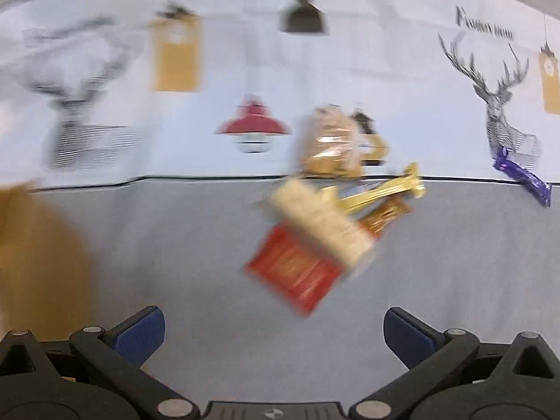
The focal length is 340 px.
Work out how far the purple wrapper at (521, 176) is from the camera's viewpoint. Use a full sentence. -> The purple wrapper at (521, 176) sits 40.2 cm from the camera.
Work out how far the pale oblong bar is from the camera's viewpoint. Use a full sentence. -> The pale oblong bar sits 32.8 cm from the camera.
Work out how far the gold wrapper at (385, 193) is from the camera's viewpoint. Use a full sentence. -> The gold wrapper at (385, 193) sits 34.6 cm from the camera.
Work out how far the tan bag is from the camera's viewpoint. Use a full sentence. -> The tan bag sits 35.2 cm from the camera.
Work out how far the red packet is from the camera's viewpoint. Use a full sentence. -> The red packet sits 32.1 cm from the camera.
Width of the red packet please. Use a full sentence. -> The span of the red packet from edge to edge is 5.6 cm.
